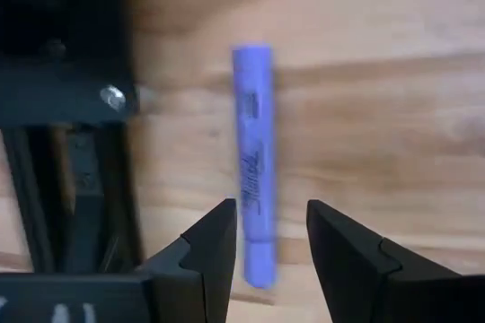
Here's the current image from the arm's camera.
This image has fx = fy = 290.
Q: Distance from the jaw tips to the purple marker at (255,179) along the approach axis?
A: About 3.0cm, forward only.
